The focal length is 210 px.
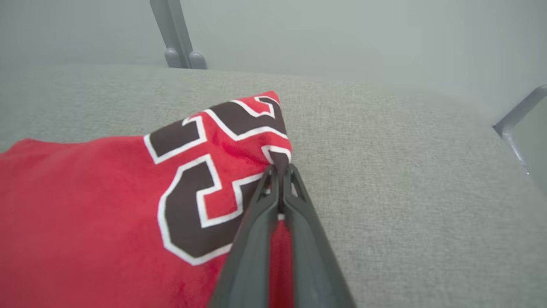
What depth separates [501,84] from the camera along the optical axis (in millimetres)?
535

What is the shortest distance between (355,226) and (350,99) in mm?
153

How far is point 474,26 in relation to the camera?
43.8cm

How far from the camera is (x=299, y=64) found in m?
0.55

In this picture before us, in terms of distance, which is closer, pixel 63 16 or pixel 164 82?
pixel 164 82

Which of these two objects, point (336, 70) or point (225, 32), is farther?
point (336, 70)

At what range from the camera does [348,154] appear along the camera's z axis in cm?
19.3

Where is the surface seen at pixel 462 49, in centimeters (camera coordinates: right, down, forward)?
(44.5, -24.6, 48.0)

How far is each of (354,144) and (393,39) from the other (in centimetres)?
42.7

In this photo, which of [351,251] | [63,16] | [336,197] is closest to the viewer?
[351,251]

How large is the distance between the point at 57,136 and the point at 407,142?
1.085ft

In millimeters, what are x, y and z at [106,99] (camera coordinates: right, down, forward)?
(-178, -57, 219)

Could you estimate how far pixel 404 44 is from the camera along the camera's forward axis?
48.4 centimetres

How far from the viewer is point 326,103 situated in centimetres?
23.9

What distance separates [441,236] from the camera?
0.504 ft

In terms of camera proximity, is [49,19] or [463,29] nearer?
[463,29]

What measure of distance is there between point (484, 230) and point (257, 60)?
1.757 ft

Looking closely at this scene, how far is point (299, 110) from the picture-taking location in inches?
8.95

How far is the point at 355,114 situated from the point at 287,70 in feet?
1.24

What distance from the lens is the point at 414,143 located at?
0.21 metres

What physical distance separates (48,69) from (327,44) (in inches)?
20.05

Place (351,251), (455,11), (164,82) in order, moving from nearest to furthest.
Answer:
1. (351,251)
2. (164,82)
3. (455,11)

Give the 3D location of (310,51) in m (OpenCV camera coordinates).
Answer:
(0.090, -0.252, 0.518)
